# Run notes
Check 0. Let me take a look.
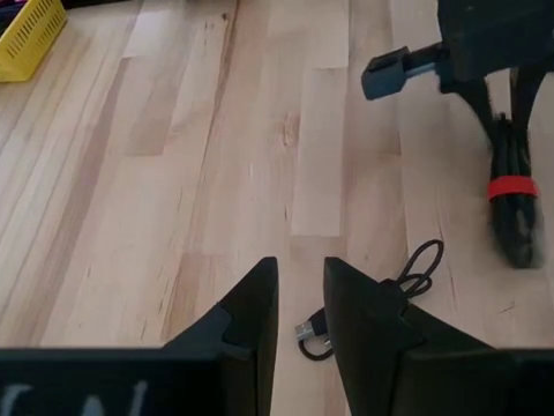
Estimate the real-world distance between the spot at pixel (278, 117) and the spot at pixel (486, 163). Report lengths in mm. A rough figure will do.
191 mm or so.
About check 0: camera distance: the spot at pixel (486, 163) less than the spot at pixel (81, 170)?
Yep.
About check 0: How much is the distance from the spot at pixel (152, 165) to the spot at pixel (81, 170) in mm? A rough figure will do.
Approximately 83 mm.
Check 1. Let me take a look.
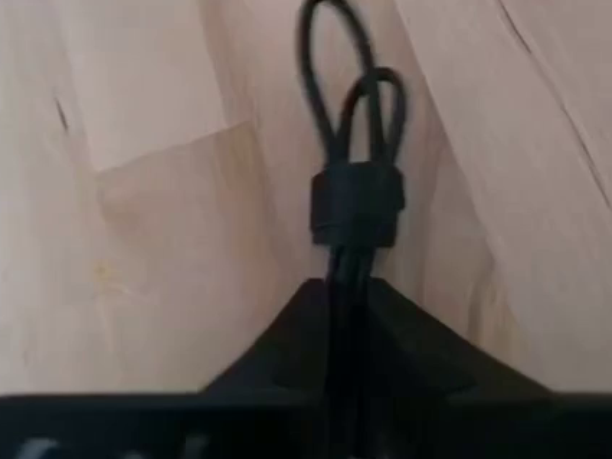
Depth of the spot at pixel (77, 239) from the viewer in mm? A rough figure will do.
Looks like 111 mm.
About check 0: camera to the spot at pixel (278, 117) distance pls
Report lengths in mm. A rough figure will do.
374 mm or so.
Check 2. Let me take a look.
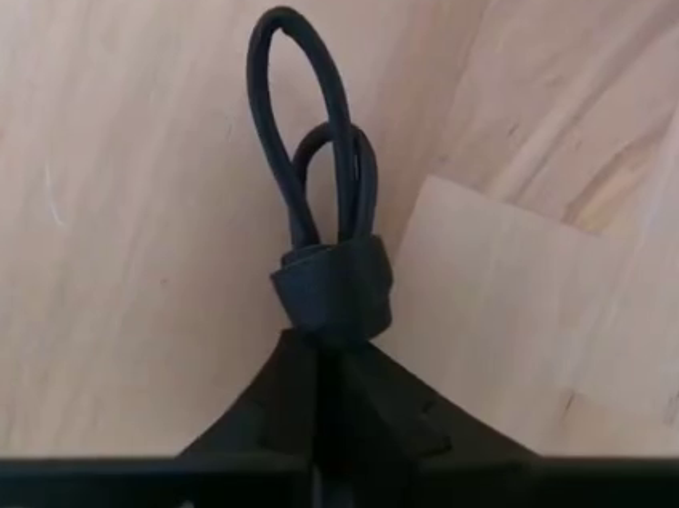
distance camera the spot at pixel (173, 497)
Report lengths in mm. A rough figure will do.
Somewhere near 34 mm.
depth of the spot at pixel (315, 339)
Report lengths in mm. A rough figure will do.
93 mm or so.
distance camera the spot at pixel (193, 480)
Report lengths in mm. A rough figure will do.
About 34 mm from the camera.
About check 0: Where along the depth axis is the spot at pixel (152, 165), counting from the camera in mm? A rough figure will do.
373 mm from the camera.
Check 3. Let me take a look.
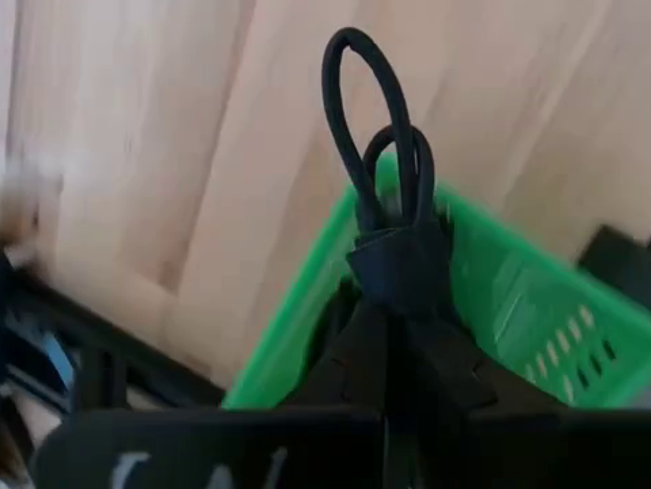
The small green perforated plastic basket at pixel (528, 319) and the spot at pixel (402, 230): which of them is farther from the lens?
The small green perforated plastic basket at pixel (528, 319), by depth.
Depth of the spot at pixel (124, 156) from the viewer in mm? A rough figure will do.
253 mm from the camera.
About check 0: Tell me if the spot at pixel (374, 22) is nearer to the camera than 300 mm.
Nope.
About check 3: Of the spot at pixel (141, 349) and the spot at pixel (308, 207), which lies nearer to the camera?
That's the spot at pixel (308, 207).
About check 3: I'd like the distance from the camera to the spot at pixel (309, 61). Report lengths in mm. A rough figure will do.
Close to 204 mm.
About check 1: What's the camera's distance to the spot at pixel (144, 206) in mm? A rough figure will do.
It's 110 mm away.
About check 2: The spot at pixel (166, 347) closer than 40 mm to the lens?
Nope.
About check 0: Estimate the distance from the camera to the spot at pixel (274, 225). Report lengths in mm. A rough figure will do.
Close to 320 mm.
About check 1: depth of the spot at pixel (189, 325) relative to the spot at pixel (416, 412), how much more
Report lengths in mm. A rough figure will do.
Estimated 36 mm.
